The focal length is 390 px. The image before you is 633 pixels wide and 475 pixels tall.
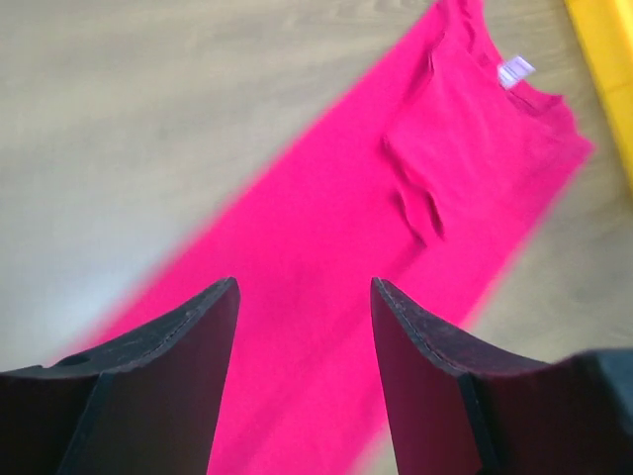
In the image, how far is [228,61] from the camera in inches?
13.67

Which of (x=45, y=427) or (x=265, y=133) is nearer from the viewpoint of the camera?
(x=45, y=427)

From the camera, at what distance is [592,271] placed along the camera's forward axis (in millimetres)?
448

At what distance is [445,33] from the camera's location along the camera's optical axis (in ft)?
1.332

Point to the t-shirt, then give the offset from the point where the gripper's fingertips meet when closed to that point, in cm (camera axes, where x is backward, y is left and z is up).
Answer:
(396, 199), offset (-22.5, -8.0, 5.8)

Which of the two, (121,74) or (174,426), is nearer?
(174,426)

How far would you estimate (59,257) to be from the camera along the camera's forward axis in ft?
0.974

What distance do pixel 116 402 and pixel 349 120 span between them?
34.4 centimetres

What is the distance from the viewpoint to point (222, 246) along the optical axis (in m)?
0.330

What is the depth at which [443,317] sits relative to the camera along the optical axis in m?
0.381

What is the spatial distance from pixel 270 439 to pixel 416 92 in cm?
35.6

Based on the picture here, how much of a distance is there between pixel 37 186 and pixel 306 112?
9.09 inches

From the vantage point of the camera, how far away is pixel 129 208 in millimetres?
314

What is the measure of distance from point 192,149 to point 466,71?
0.295 m

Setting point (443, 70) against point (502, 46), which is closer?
point (443, 70)

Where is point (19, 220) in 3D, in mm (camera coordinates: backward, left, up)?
(-291, 228, 17)

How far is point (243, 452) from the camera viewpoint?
1.044 feet

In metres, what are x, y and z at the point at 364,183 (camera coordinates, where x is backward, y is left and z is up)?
(-0.366, -0.043, 0.056)
